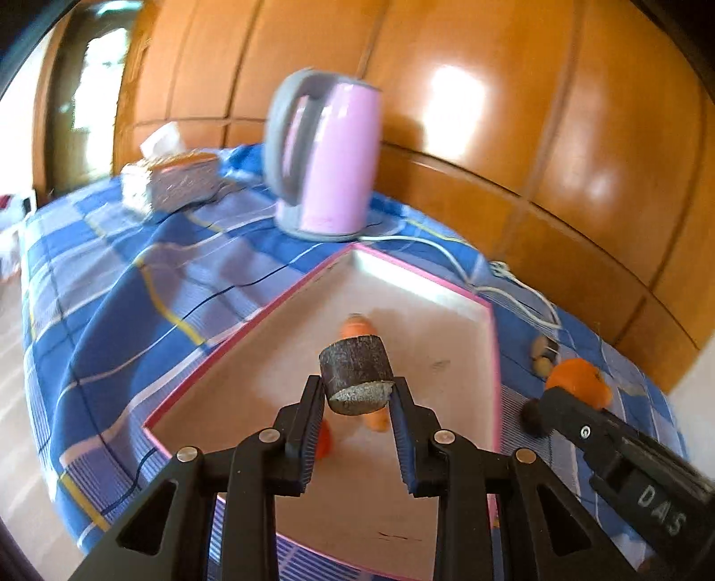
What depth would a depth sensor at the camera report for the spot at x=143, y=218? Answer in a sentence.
From where the picture was taken, the spot at x=143, y=218 is about 33.2 centimeters away.
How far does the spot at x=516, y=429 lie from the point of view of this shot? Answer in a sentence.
The spot at x=516, y=429 lies at roughly 20.1 centimeters from the camera.
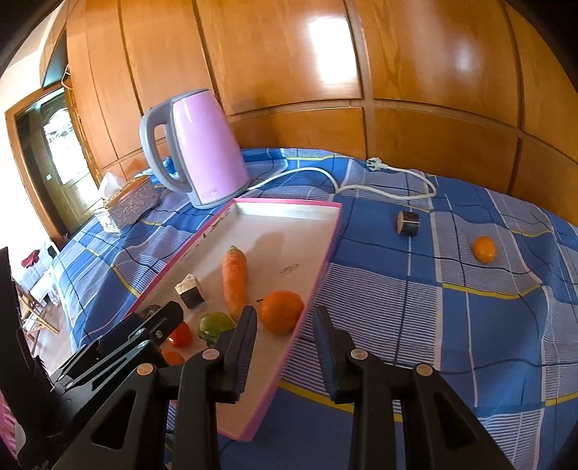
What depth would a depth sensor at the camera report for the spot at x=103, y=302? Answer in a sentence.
From where the picture was taken, the spot at x=103, y=302 is about 25.2 centimeters away.
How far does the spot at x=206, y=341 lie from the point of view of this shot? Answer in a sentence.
The spot at x=206, y=341 lies at roughly 18.0 centimeters from the camera.
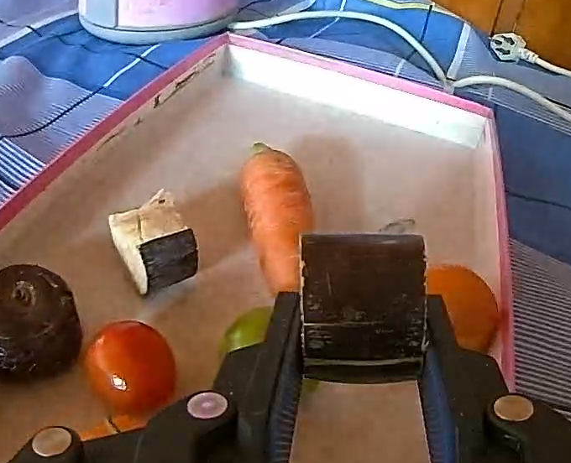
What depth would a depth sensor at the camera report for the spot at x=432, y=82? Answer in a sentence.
From where the picture was taken, the spot at x=432, y=82 is about 34.8 centimeters away.
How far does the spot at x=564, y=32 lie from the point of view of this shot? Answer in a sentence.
The spot at x=564, y=32 lies at roughly 45.7 centimeters from the camera.
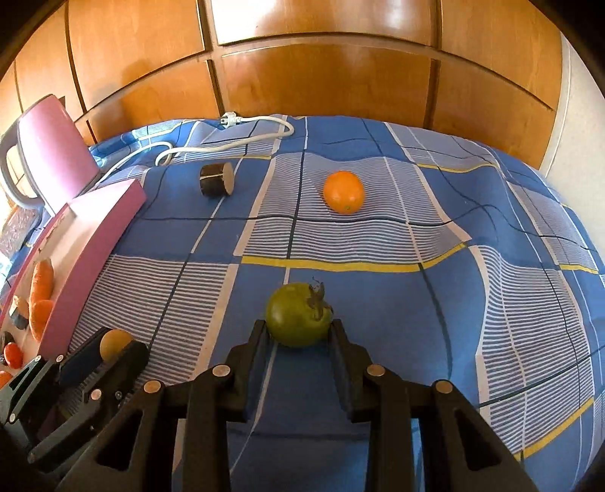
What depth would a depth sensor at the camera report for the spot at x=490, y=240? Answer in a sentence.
From where the picture was taken, the spot at x=490, y=240 is about 13.1 centimeters away.
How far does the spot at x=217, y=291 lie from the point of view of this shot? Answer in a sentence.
The spot at x=217, y=291 lies at roughly 14.6 centimeters from the camera.
